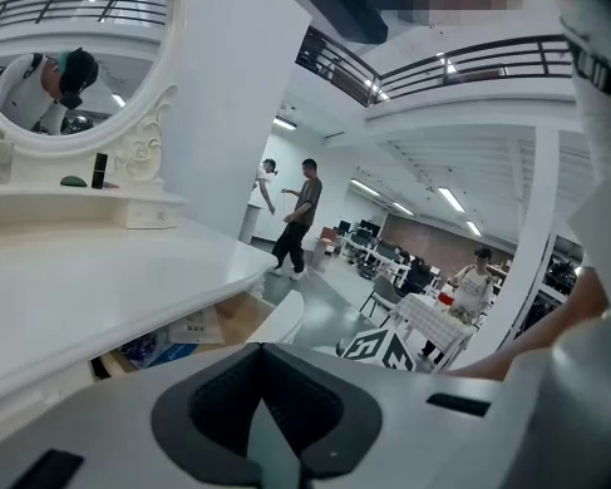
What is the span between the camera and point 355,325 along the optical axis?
203.5 centimetres

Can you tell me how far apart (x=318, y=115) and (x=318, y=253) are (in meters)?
2.791

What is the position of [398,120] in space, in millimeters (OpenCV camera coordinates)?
(1291, -1618, 2251)

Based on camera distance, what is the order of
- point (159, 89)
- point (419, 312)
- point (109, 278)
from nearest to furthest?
point (109, 278)
point (159, 89)
point (419, 312)

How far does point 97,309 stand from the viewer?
0.121 metres

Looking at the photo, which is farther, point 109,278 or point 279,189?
point 279,189

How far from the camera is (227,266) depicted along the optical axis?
367 mm

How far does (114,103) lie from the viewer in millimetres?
259

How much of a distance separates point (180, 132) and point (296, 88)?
2309 mm

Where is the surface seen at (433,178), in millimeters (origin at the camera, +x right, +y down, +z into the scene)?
(2765, -1381, 3741)

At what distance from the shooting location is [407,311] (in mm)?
2084

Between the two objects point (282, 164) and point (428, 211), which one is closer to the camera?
point (282, 164)

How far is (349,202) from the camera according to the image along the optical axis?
16.014 feet

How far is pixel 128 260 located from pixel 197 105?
0.691 metres

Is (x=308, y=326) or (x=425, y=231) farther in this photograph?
(x=425, y=231)

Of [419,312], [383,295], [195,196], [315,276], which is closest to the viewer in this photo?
[195,196]

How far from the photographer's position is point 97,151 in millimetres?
245

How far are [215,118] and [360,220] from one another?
490.7cm

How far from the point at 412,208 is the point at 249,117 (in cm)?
544.7

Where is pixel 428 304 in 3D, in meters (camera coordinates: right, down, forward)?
(1.368, 0.631, 1.937)

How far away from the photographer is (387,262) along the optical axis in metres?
4.876

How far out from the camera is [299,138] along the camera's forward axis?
11.558 ft

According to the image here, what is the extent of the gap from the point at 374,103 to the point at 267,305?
3703 mm
